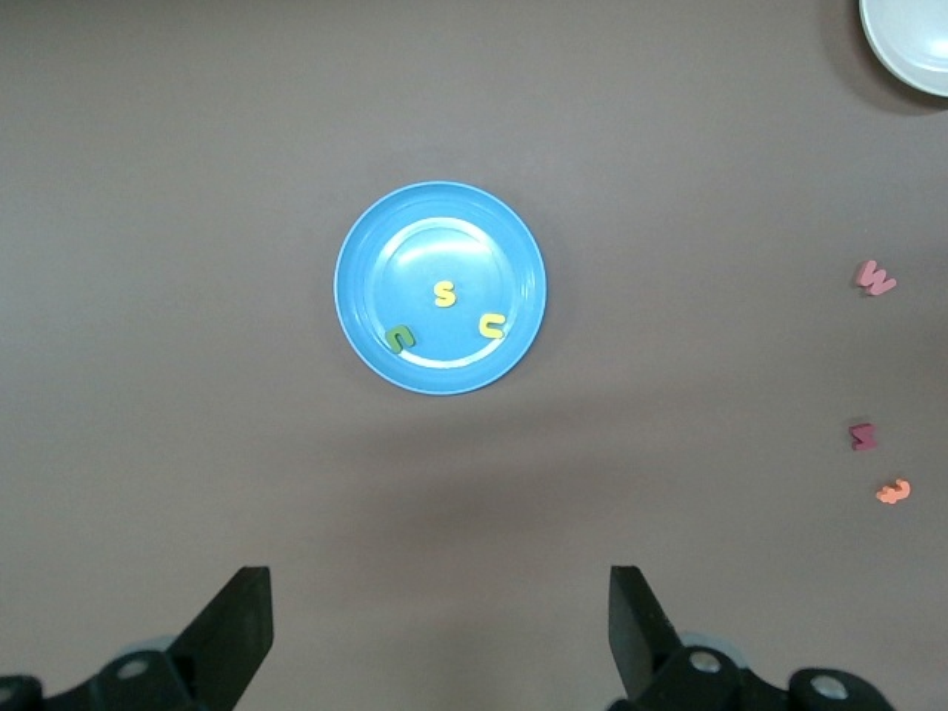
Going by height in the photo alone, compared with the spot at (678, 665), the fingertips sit higher.
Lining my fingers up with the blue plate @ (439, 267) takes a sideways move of 3 centimeters left.
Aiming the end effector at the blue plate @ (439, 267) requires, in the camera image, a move up.
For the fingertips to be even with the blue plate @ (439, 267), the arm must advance 40 centimeters.
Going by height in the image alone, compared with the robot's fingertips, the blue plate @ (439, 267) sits higher.
